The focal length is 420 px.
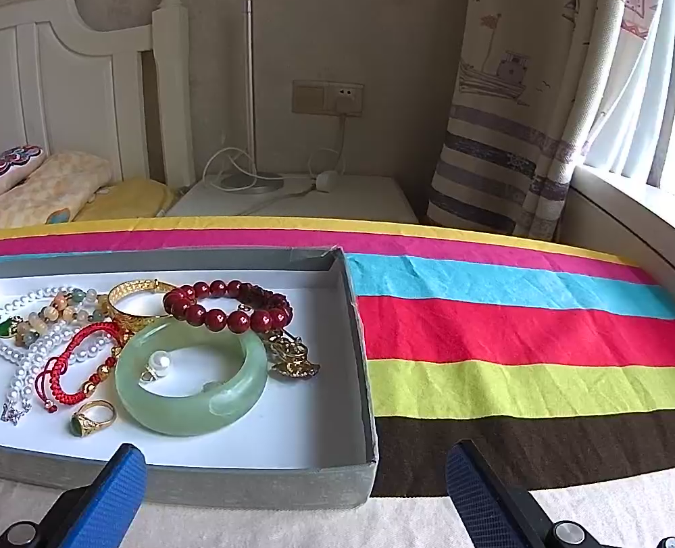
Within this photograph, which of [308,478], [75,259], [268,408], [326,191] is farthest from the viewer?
[326,191]

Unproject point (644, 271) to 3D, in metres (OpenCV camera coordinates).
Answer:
(0.363, -0.020, 0.394)

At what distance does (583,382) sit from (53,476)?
0.29 m

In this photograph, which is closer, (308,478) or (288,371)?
(308,478)

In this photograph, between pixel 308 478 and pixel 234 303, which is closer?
pixel 308 478

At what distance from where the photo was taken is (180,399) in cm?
16.6

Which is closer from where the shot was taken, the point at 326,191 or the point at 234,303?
the point at 234,303

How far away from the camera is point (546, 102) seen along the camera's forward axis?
639 mm

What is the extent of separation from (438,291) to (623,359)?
0.15m

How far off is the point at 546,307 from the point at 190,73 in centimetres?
99.5

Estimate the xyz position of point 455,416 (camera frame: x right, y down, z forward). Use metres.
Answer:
(0.061, 0.070, 0.197)

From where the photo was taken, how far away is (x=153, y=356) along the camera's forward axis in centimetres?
20.1

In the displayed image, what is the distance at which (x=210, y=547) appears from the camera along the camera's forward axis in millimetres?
126

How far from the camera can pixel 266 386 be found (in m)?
0.20

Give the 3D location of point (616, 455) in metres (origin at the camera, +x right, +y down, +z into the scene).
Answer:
(0.156, 0.090, 0.174)

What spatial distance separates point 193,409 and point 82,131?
110.7 centimetres

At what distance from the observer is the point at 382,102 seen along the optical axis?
3.283ft

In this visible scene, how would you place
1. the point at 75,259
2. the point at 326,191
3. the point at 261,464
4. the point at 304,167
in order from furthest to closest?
1. the point at 304,167
2. the point at 326,191
3. the point at 75,259
4. the point at 261,464

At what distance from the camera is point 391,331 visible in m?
0.26

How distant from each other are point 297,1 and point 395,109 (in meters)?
0.37

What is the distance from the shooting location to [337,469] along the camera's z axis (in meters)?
0.13

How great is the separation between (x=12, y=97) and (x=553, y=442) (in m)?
1.39

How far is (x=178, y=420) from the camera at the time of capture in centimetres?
16.5
